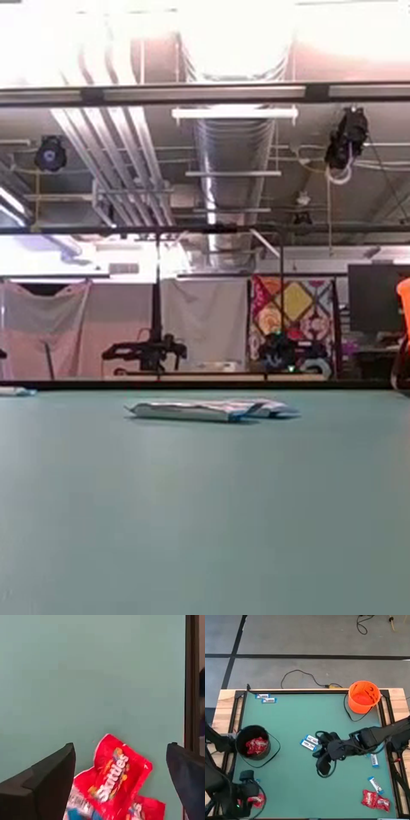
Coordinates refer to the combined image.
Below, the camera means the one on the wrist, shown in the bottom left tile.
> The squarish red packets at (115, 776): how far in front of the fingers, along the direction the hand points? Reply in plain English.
It's 0.083 metres.
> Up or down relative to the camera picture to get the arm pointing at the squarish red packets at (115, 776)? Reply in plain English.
Nudge it down.
